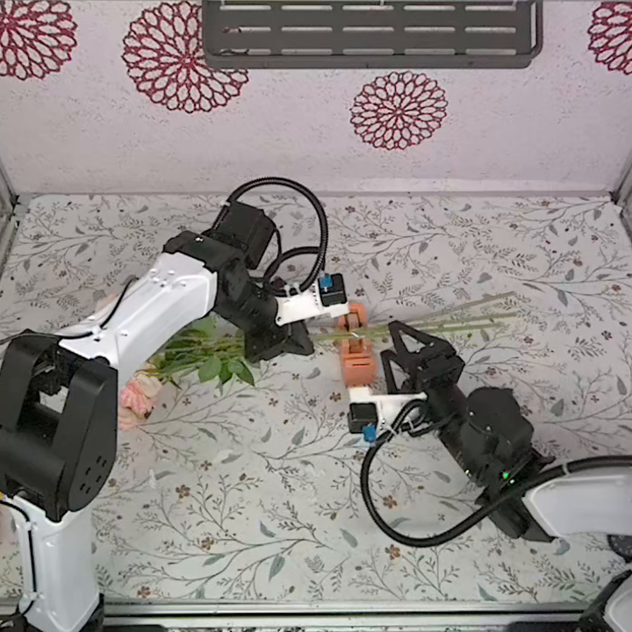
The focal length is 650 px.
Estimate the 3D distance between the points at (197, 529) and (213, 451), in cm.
10.8
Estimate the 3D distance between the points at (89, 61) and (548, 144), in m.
0.822
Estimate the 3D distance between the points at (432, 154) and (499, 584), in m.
0.731
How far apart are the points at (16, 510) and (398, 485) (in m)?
0.521
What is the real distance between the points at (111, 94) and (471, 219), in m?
0.678
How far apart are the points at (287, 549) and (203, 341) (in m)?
0.288
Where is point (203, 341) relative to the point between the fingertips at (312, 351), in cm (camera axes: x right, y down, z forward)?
-14.6, -1.6, -1.1
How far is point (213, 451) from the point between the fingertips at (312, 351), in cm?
20.5
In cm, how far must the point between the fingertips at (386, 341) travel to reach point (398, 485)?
20.6
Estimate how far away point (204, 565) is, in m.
0.827
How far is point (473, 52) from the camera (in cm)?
95.7
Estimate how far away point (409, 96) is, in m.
1.127
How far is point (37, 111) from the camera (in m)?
1.126
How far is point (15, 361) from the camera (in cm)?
51.3
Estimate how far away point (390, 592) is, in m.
0.808
